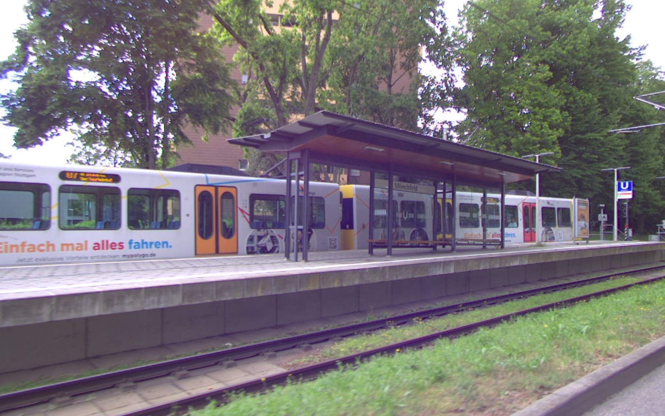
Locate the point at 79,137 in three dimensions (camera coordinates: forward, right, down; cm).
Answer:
(1761, -955, -255)

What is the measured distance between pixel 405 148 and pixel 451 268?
3.42 m

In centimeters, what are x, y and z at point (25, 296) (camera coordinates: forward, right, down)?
(599, -397, 110)

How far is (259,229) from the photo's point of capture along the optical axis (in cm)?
1552

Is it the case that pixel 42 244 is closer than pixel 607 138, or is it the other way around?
pixel 42 244

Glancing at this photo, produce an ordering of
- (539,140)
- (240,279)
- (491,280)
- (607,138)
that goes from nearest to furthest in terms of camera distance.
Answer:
(240,279) < (491,280) < (539,140) < (607,138)

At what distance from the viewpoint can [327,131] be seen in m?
11.5

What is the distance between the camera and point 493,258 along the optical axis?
1394 cm

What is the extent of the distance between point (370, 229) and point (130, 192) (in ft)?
29.2

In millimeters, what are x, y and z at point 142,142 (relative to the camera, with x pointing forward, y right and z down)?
(19739, -7995, -2642)

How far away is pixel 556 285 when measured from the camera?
14997mm

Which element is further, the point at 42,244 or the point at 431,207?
the point at 431,207

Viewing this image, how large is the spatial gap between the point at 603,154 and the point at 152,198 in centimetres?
3528

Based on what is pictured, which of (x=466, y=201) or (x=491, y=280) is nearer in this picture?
(x=491, y=280)

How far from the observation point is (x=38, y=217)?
11.4 m

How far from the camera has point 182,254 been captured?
13.8m

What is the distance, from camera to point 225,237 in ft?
54.1

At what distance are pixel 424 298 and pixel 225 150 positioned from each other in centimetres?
3568

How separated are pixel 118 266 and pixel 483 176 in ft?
43.0

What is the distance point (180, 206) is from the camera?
13711 mm

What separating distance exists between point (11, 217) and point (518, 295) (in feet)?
43.7

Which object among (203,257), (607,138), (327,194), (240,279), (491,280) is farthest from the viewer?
(607,138)

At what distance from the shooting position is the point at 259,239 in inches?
611
